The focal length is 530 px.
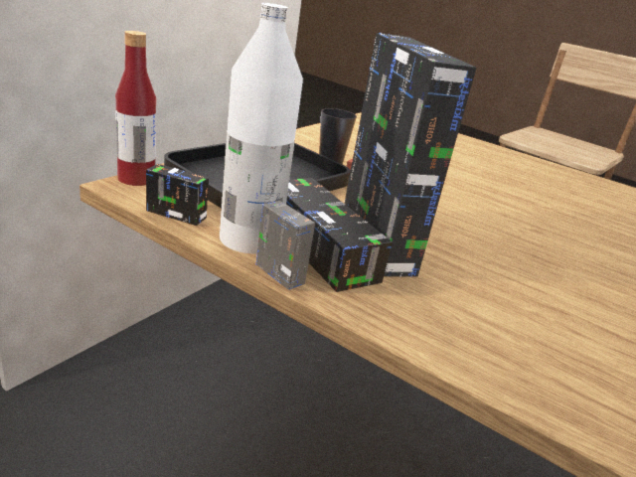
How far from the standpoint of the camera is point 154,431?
1240 millimetres

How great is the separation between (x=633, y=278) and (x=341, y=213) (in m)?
0.485

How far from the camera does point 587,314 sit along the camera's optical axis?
0.721 meters

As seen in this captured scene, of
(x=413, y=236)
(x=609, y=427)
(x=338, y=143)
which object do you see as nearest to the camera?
(x=609, y=427)

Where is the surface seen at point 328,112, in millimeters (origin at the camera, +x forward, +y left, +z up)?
(1075, -21, 254)

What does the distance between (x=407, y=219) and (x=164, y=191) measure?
348 millimetres

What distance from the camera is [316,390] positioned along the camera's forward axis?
56.66 inches

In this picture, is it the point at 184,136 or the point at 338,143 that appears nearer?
the point at 338,143

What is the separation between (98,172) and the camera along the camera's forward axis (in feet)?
4.135

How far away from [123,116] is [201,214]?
0.650 ft

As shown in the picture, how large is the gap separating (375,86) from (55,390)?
1.077 metres

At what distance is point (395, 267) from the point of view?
724 mm

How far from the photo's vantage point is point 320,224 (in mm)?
695

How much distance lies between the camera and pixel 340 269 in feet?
2.163

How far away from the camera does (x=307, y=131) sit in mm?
1272

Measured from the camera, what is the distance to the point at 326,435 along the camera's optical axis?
1306 millimetres

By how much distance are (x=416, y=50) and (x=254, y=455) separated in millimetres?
961

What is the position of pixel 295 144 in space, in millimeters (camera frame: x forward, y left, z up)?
(1088, 46, 192)

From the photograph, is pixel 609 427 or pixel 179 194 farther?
pixel 179 194

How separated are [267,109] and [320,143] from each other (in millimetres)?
438

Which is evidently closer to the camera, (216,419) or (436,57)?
(436,57)

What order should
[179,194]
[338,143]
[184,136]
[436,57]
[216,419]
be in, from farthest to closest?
1. [184,136]
2. [216,419]
3. [338,143]
4. [179,194]
5. [436,57]

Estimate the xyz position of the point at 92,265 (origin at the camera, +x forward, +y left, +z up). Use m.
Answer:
(1.353, 0.571, -0.069)
